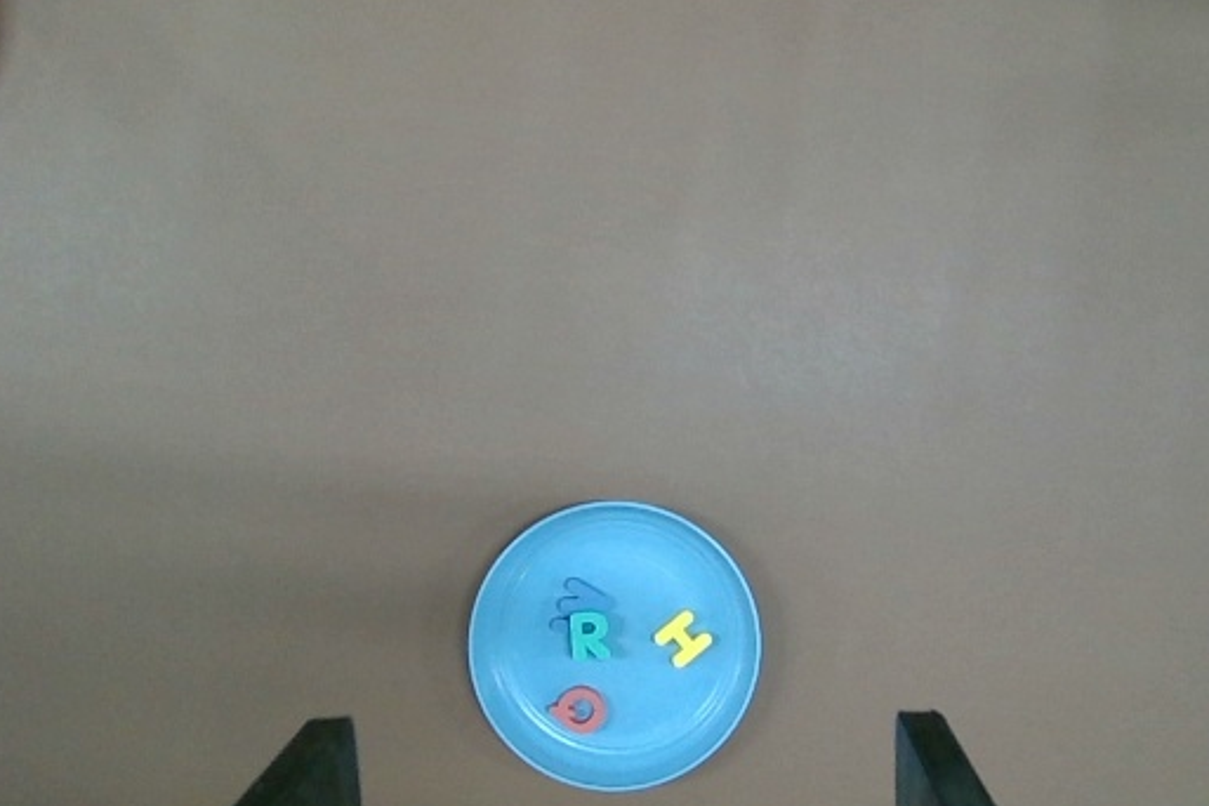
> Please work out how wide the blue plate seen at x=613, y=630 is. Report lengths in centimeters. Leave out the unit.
19.7
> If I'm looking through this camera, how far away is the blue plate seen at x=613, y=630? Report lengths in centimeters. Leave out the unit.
63.5
